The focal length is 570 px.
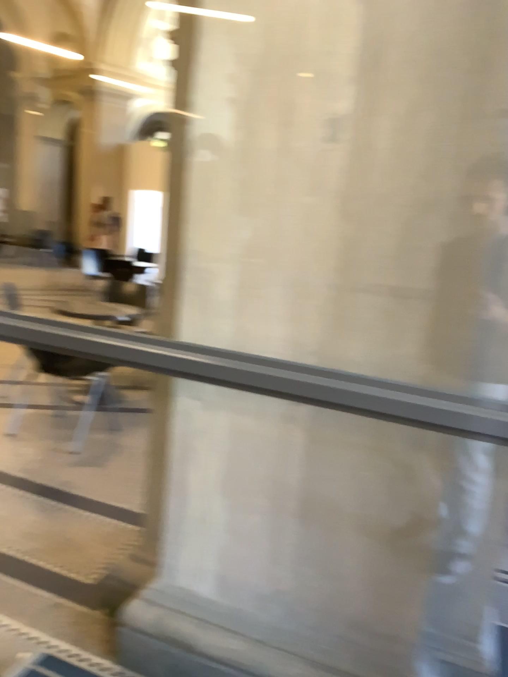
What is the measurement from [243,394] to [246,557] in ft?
1.72

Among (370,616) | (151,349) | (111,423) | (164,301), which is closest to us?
(151,349)

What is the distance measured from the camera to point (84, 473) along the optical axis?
318cm

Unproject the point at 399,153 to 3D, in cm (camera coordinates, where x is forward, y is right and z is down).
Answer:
(143, 36, -46)

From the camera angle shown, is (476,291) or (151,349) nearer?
(151,349)

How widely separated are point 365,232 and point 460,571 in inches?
41.4

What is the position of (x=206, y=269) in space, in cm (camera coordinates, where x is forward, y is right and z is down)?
(167, -14, -20)

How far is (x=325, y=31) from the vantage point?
4.76ft

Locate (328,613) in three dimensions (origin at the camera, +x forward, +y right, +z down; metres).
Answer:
(1.69, 0.22, 0.82)

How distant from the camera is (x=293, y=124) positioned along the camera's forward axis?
4.98 feet

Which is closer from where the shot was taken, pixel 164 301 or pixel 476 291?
pixel 476 291

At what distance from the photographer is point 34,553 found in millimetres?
2443

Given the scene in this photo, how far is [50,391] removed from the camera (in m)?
4.18

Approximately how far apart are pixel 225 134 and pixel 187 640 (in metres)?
1.53

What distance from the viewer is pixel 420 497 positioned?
1537 mm

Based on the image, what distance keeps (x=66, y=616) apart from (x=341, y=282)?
158 cm

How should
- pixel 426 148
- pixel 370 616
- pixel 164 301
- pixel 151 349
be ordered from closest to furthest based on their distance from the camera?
pixel 151 349 → pixel 426 148 → pixel 370 616 → pixel 164 301

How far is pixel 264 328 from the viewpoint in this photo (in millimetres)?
1632

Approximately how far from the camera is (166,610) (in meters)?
1.84

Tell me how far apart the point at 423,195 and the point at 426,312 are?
0.96ft

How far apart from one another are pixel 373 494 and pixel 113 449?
227 cm

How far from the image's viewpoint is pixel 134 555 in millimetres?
2135
